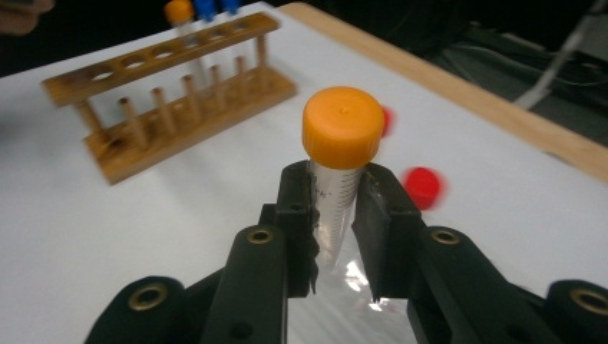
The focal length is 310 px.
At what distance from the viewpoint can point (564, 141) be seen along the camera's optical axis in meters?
0.397

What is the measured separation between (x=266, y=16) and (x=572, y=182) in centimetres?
38.1

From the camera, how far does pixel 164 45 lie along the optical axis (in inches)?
12.40

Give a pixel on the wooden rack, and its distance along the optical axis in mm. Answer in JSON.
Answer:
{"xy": [172, 89], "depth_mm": 409}

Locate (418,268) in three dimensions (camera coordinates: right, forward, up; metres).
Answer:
(0.027, 0.073, -0.023)

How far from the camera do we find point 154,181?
1.011 ft

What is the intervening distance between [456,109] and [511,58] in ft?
5.719

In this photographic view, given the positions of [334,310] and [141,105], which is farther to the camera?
[141,105]

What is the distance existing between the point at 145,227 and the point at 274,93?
0.687ft

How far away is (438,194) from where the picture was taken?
0.487ft

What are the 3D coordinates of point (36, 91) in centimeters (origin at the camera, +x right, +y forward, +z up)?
(-34.4, 39.9, 10.4)

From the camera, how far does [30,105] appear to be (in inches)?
14.98

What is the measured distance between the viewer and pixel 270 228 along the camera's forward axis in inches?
2.85

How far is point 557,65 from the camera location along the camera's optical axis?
1353 mm

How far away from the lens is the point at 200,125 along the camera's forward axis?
1.122 ft

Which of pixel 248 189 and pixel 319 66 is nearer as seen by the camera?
pixel 248 189

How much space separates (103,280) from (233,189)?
12.7 centimetres

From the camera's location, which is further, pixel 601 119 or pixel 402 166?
pixel 601 119
